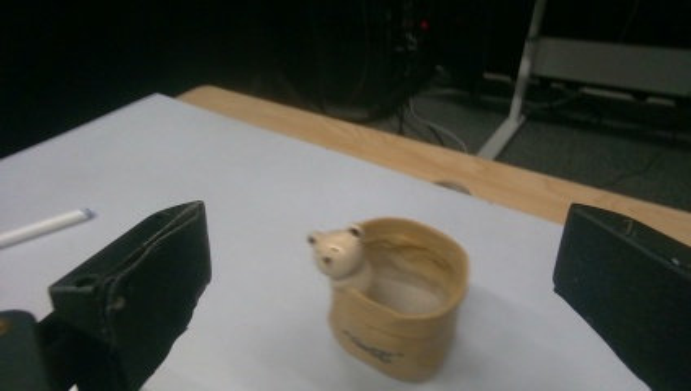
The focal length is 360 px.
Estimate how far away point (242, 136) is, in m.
0.490
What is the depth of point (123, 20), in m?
0.985
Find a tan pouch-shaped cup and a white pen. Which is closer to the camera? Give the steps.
Tan pouch-shaped cup: at (391, 323), depth ≈ 18.3 cm
White pen: at (72, 217), depth ≈ 36.4 cm
Depths: 18.3 < 36.4
Answer: tan pouch-shaped cup
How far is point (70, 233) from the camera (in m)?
0.361
